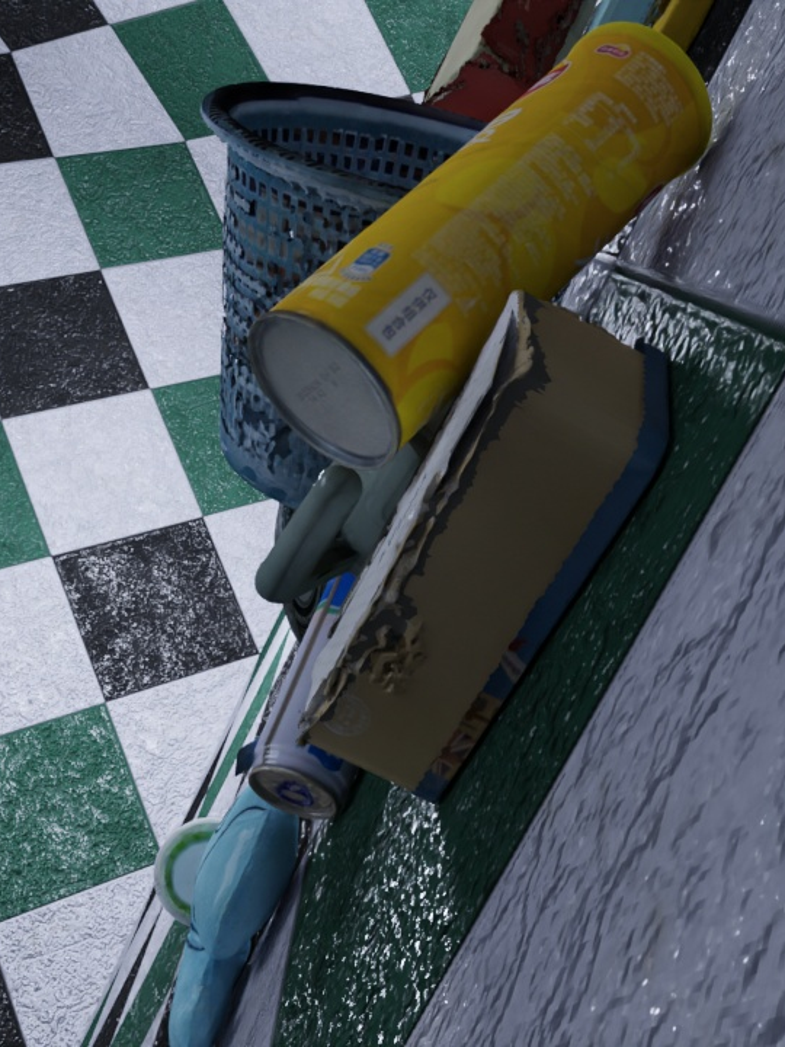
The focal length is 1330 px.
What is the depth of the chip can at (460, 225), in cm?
51.7
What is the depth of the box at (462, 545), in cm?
45.7
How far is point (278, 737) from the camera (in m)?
0.685
